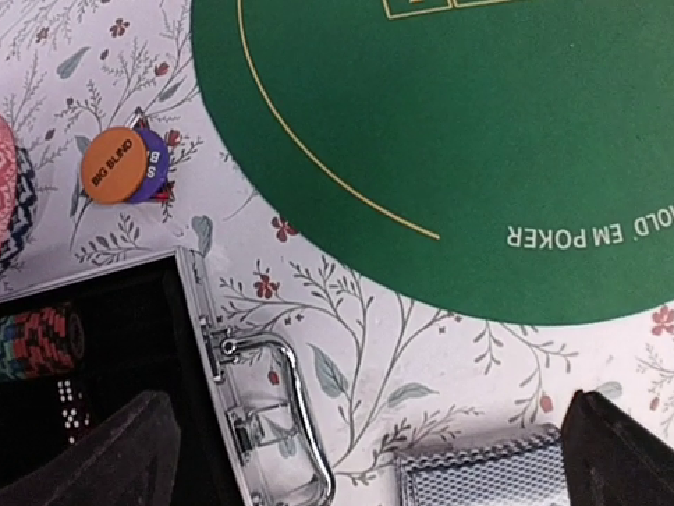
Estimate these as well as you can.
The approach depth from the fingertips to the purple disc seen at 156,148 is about 183 mm.
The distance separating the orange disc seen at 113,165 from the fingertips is 231 mm.
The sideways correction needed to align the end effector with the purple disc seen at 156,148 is 126 mm to the left.
